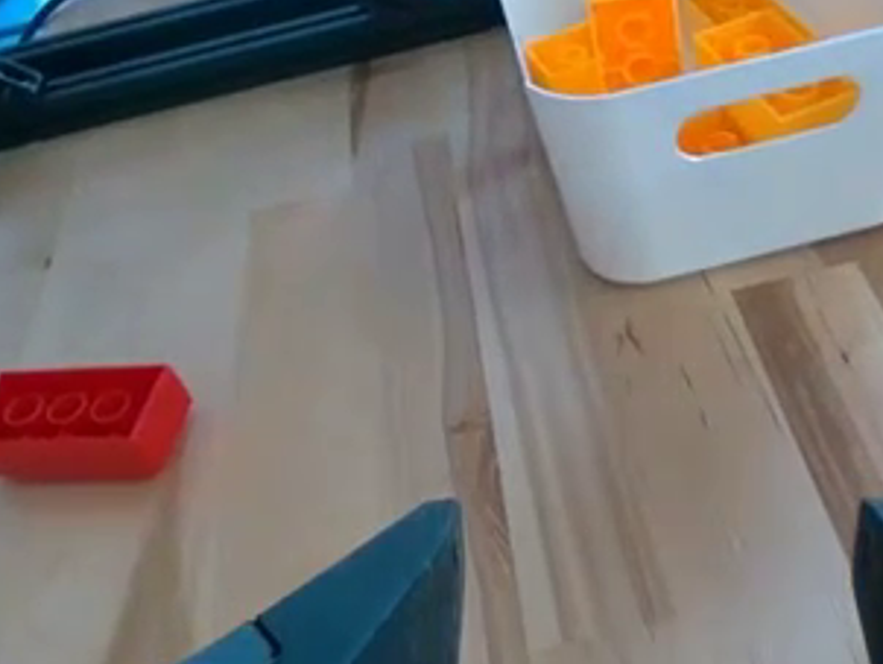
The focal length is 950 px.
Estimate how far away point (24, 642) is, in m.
0.271
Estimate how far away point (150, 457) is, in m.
0.300
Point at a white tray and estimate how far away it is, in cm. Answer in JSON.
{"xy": [723, 156], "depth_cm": 29.2}
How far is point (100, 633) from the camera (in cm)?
26.9
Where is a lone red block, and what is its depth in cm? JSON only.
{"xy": [68, 419], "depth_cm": 30.1}
